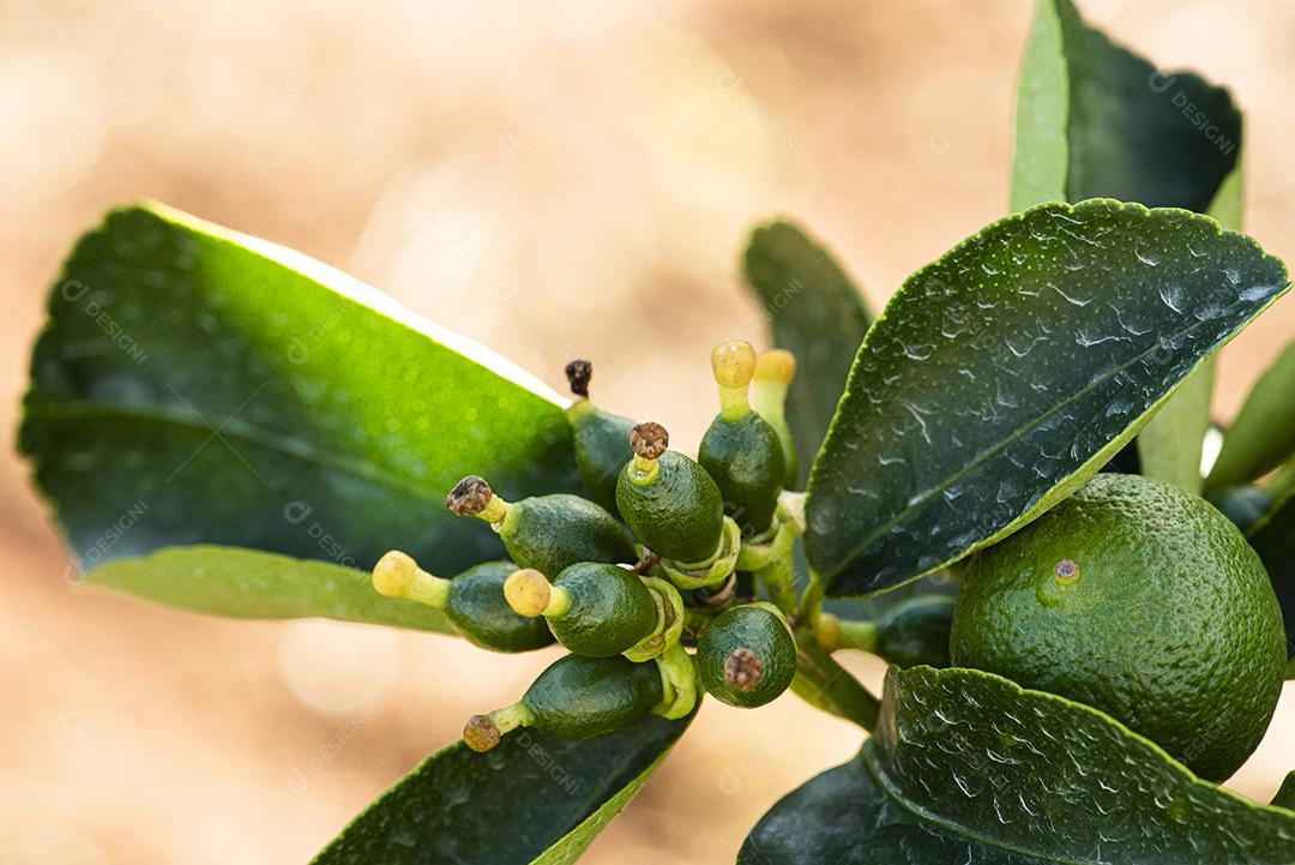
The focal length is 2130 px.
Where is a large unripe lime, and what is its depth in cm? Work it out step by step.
Pixel: (1133, 619)
Opposite edges: (981, 552), (1281, 684)
Size in the image = sqrt((1281 - 981)^2 + (684 - 552)^2) = 328 px
True size: about 3.2 cm
Depth = focal length * true size / size in the image = 2130 * 3.2 / 328 = 20.8 cm
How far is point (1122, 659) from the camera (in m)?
0.202
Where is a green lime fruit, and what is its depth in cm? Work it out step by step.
Pixel: (546, 527)
Opposite edges: (446, 498), (637, 554)
Size in the image = sqrt((637 - 446)^2 + (554 - 498)^2) = 199 px
True size: about 2.0 cm
Depth = focal length * true size / size in the image = 2130 * 2.0 / 199 = 21.4 cm
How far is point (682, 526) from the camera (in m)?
0.209
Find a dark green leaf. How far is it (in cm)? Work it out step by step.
Pixel: (264, 407)
Opposite edges: (35, 356), (571, 473)
Size in the image = sqrt((571 - 35)^2 + (473 - 356)^2) = 549 px
True size: about 6.4 cm
Depth = focal length * true size / size in the image = 2130 * 6.4 / 549 = 24.8 cm
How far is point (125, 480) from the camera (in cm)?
25.5
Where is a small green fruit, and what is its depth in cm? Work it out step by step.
Pixel: (576, 700)
Opposite edges: (464, 731), (661, 679)
Size in the image = sqrt((661 - 464)^2 + (731 - 679)^2) = 204 px
True size: about 2.0 cm
Depth = focal length * true size / size in the image = 2130 * 2.0 / 204 = 20.9 cm
